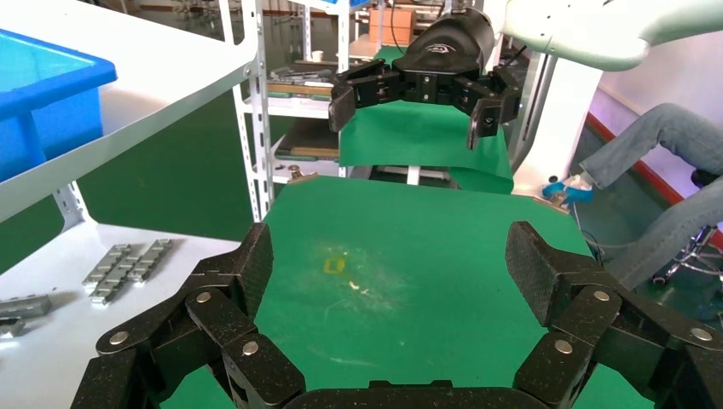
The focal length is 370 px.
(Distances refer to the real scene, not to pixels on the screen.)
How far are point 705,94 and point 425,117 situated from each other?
2.535m

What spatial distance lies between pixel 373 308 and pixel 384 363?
0.292ft

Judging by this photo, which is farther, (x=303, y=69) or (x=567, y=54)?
(x=303, y=69)

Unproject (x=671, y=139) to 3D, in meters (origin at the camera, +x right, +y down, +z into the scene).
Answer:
(1.474, -0.334, 1.753)

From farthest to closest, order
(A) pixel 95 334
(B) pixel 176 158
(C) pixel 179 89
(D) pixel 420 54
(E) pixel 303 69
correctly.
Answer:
(B) pixel 176 158
(E) pixel 303 69
(A) pixel 95 334
(C) pixel 179 89
(D) pixel 420 54

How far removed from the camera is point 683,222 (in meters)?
1.686

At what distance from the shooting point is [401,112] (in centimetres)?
145.9

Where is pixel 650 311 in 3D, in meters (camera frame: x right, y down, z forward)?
(0.077, 0.027, 0.098)

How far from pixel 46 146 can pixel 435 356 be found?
0.444 metres

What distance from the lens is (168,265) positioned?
0.725 metres

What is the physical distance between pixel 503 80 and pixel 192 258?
0.671 meters

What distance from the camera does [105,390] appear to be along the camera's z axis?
7.7cm

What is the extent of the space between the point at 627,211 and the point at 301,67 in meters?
2.549

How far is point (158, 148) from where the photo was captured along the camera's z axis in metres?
2.851

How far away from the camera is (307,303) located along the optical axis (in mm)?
524

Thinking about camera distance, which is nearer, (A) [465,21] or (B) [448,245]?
(A) [465,21]

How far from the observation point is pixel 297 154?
2023 mm

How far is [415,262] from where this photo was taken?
0.613m

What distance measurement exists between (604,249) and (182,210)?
262.9 cm

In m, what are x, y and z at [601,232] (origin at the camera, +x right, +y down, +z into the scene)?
(1.630, 0.157, 2.510)

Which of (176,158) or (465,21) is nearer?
(465,21)

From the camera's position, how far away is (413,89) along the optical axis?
1.091ft

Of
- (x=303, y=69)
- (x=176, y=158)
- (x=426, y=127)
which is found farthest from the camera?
(x=176, y=158)
